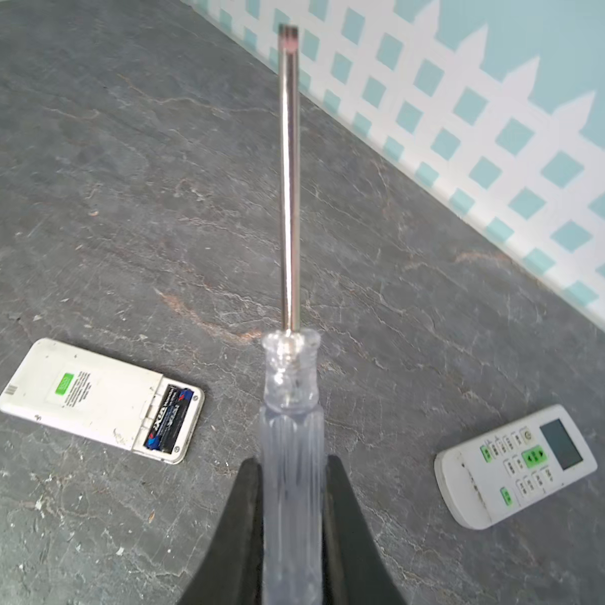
Suppose the picture is shown in a mirror. Does the remote control then appear on the right? Yes.
Would a small pan to the left move the batteries closer to the edge of the picture? No.
Pulling the remote control to centre it in the picture: is the trailing edge its right or left side? Left.
Should a planner that only sees the left half of the picture be able to grasp the batteries? Yes.
